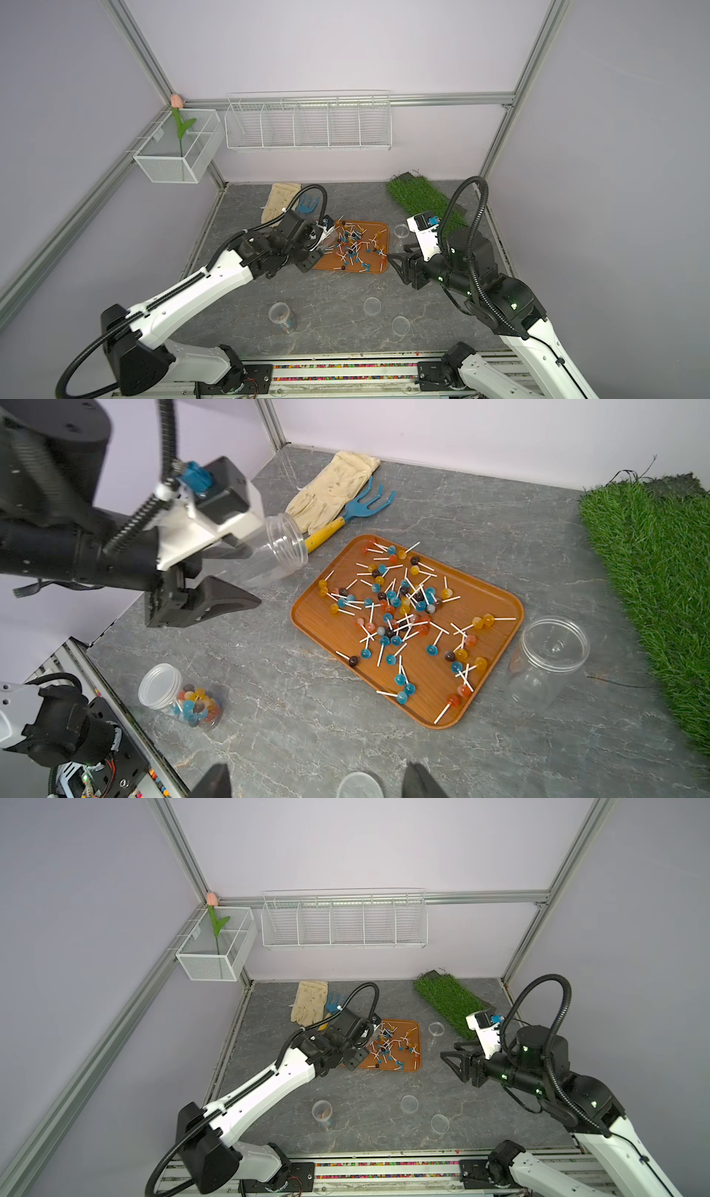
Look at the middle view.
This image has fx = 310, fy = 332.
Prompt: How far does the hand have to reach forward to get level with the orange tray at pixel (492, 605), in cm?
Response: Roughly 34.6 centimeters.

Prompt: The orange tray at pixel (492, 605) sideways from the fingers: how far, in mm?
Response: Close to 256 millimeters right.

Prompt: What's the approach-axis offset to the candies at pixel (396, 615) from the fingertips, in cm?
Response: 37.4 centimeters.

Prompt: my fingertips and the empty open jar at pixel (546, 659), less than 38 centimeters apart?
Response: yes

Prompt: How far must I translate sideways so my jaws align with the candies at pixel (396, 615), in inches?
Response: From here, 5.0 inches right.

